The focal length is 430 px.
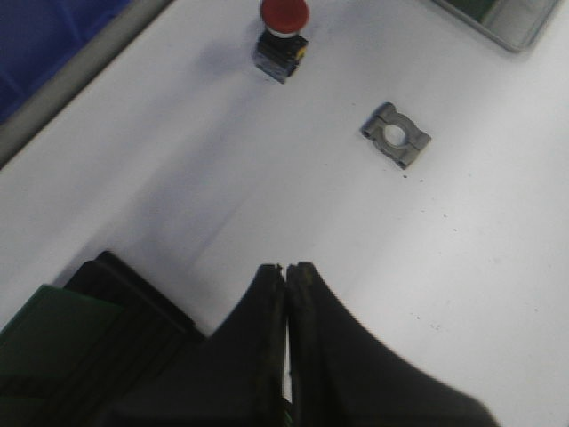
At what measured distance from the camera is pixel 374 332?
352 millimetres

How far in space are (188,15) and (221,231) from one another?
21.4 centimetres

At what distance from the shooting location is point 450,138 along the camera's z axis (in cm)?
41.2

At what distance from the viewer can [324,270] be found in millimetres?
363

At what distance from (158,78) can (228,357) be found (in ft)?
1.21

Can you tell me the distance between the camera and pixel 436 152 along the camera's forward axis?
0.41m

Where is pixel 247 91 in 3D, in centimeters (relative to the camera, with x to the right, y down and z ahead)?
(-3.5, -9.5, 40.4)

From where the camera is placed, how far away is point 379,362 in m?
0.07

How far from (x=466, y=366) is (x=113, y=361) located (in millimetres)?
267

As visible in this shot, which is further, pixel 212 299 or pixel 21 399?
pixel 212 299

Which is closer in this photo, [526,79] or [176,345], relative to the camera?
[176,345]

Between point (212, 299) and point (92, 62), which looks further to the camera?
point (92, 62)

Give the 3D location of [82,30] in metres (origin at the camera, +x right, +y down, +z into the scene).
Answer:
(-0.163, -0.131, 0.353)

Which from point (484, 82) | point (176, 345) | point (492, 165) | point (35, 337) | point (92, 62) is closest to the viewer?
point (35, 337)

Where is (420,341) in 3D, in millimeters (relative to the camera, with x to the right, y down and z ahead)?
(109, 119, 353)

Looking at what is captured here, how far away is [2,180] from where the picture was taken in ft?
1.17

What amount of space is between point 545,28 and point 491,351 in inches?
13.24

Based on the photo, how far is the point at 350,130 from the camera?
0.40m

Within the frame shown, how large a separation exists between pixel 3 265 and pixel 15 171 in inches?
3.03

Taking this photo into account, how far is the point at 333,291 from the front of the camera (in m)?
0.36

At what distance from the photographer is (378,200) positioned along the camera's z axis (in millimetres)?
386

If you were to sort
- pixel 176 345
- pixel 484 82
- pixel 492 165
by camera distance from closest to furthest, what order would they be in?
1. pixel 176 345
2. pixel 492 165
3. pixel 484 82

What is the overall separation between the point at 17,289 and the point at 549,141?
48.2 cm
